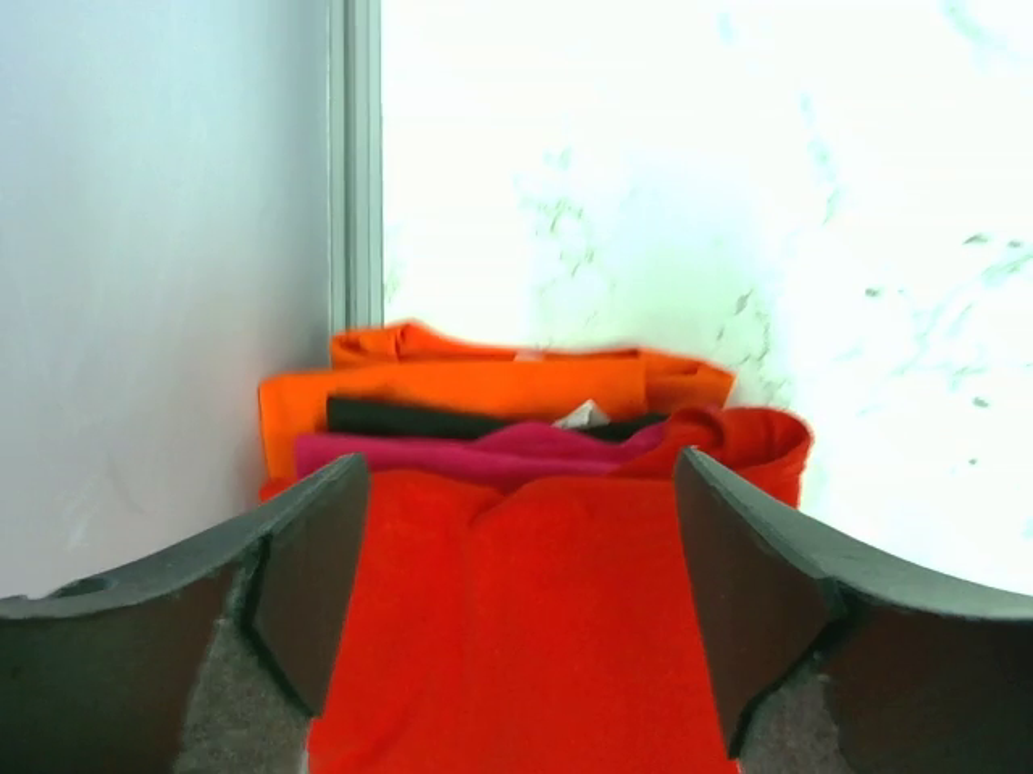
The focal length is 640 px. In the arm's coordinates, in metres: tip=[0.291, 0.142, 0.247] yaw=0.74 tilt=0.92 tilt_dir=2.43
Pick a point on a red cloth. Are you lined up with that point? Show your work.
Red cloth: pixel (522, 640)
Going straight down, the gripper lands at: (579, 434)
Offset right in the image ~ -0.025 m
Offset up in the image ~ -0.094 m
Image right, in the arm's axes = (cos(yaw), sin(yaw)) = (cos(0.74), sin(0.74)) = (0.738, 0.674)
Image up, in the arm's axes = (-sin(yaw), cos(yaw)) = (-0.674, 0.738)
Move = offset right * image right + offset up * image up = -0.025 * (0.738, 0.674) + (-0.094) * (-0.674, 0.738) = (0.045, -0.086) m
Target = tip + move = (0.291, 0.142) + (0.045, -0.086) = (0.336, 0.056) m
Length of the move = sqrt(0.045**2 + (-0.086)**2) = 0.097 m
Lined up (within 0.02 m)? 0.097 >= 0.02, so no
